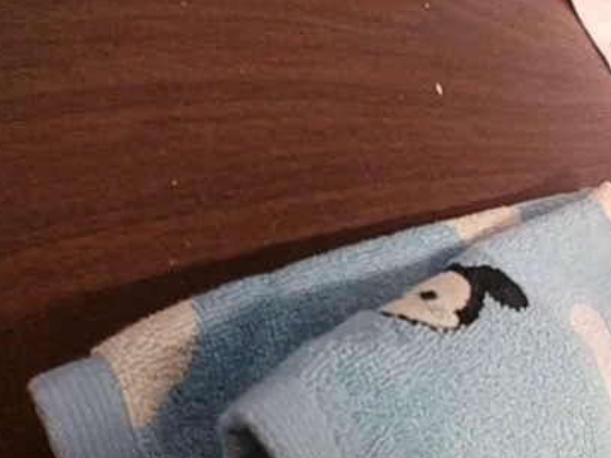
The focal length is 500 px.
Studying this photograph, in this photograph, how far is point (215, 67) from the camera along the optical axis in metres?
0.138

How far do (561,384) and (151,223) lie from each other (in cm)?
12.6

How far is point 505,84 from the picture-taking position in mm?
235

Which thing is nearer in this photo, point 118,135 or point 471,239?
point 118,135

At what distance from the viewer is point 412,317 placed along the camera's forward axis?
107 millimetres

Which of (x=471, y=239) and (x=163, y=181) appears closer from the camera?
(x=163, y=181)

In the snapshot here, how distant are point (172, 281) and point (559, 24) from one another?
35.9 centimetres

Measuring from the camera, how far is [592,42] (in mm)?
373

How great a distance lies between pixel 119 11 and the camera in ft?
0.419

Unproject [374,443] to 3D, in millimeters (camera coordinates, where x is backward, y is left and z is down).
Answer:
(-90, -13, 41)

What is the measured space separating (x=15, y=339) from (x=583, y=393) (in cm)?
16.4

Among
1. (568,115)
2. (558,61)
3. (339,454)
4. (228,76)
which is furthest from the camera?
(558,61)

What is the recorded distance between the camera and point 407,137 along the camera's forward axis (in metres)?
0.173

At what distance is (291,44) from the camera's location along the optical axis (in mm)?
158

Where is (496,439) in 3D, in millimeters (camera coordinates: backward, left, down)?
(-113, -48, 53)

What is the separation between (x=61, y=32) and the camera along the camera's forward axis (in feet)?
0.380

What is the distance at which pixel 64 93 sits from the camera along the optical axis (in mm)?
111

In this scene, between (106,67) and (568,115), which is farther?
(568,115)

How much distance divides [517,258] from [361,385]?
0.088 metres

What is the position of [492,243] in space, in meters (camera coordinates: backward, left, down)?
(-0.151, -0.059, 0.004)

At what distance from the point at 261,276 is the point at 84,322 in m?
0.041

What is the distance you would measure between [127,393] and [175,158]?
6.2 cm

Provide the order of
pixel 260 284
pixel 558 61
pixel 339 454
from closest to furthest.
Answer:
1. pixel 339 454
2. pixel 260 284
3. pixel 558 61
